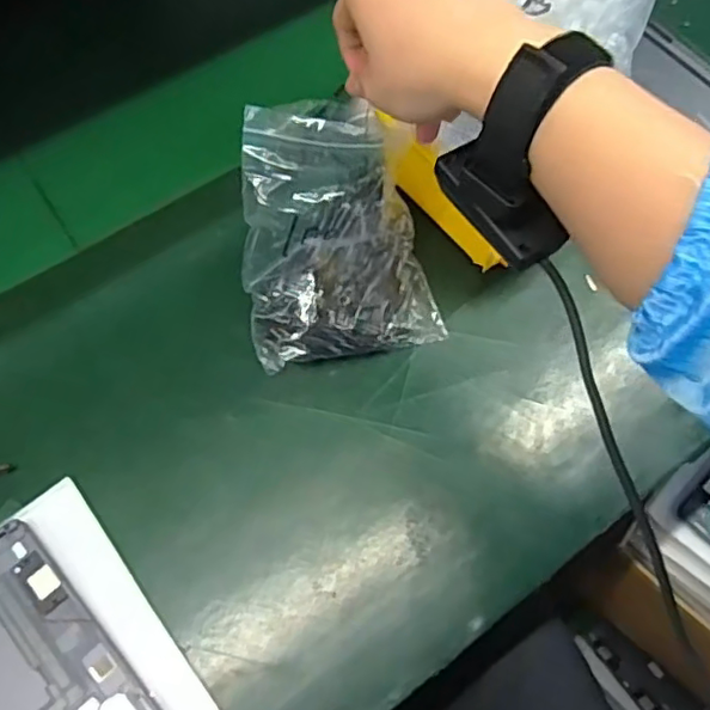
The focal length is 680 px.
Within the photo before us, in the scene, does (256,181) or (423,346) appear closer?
(256,181)

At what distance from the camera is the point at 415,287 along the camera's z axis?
50.6cm

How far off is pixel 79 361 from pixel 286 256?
0.164 meters

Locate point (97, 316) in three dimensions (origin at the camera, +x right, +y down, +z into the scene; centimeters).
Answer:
(-18.6, -2.8, 49.0)

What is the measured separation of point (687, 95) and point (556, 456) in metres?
0.352

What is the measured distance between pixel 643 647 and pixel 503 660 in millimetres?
417

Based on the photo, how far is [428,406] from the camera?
475 mm

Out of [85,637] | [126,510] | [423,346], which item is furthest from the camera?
[423,346]

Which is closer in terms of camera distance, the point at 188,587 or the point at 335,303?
the point at 188,587

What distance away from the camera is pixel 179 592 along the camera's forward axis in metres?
0.420

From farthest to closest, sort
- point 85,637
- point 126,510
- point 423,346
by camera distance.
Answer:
point 423,346, point 126,510, point 85,637

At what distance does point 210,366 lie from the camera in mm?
483

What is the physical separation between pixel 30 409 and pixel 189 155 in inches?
9.77

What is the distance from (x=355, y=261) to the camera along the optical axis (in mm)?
504

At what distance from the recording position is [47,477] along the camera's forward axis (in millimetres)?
447

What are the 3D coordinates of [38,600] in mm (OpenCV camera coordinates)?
(-191, 149, 410)

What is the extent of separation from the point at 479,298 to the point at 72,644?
0.353m

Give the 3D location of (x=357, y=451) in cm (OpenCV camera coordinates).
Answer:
(0.2, 6.5, 46.0)

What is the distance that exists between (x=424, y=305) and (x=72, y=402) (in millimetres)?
259

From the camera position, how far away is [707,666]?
82.5 centimetres

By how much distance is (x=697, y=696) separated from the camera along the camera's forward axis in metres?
0.835

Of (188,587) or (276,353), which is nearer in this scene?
(188,587)

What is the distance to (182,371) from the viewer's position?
1.585ft
